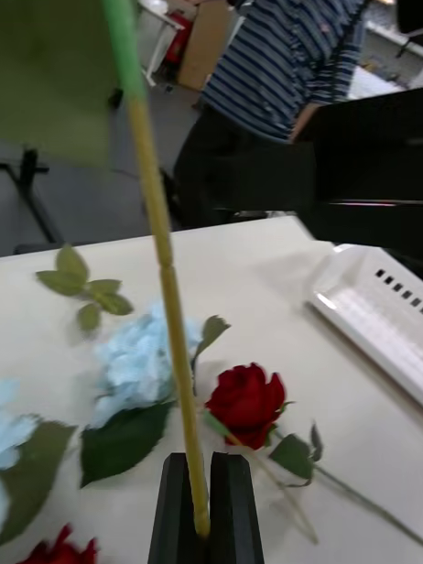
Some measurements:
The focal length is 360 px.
By what amount is the spot at (104, 177) deeper than the spot at (69, 349)?
Answer: 1971 mm
how far apart the spot at (406, 356) and the spot at (203, 275)
Answer: 463 mm
Please report the distance between the lens and the spot at (406, 356).
Answer: 737 mm
Camera distance of the spot at (203, 275)?
Answer: 620 mm
is the spot at (30, 351) further away than 200 mm from cam
Answer: yep
how far away is the spot at (308, 178) from the camera in this shot
Answer: 164 mm
What distance is the spot at (177, 75) from the camera at?
Answer: 5540 mm
